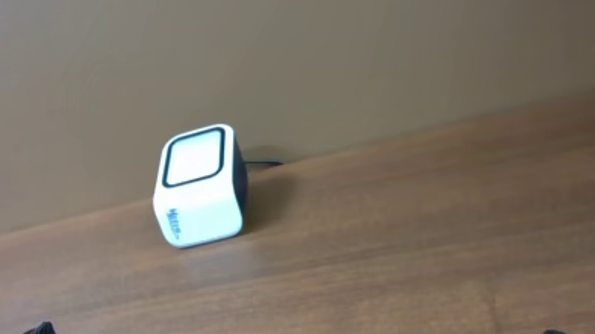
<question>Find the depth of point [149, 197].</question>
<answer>0.689 m</answer>
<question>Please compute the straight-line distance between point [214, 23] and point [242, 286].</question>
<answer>0.313 m</answer>
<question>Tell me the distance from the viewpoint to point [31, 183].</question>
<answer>0.692 m</answer>
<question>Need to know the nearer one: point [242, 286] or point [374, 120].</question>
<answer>Point [242, 286]</answer>
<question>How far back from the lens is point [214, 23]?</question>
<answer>0.577 m</answer>
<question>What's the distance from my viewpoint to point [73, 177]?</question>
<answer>0.684 m</answer>
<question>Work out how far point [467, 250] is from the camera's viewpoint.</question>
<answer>0.392 m</answer>
